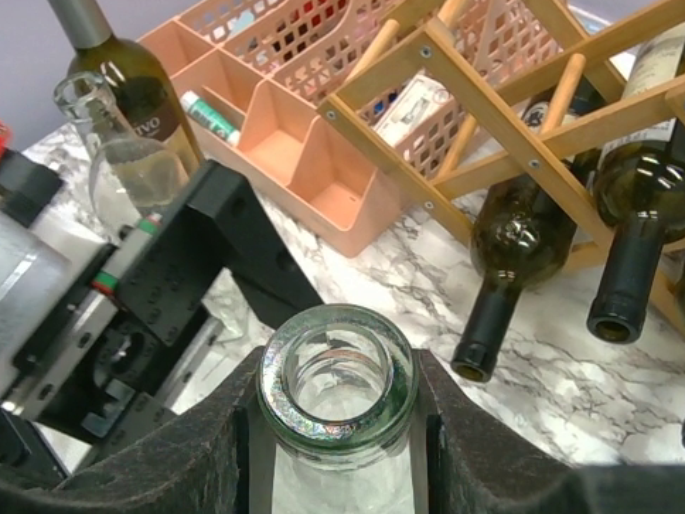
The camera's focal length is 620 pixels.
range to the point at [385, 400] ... 112 mm
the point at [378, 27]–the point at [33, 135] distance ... 437 mm
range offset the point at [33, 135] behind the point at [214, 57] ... 127 mm
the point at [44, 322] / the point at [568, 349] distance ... 409 mm
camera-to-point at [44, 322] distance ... 194 mm
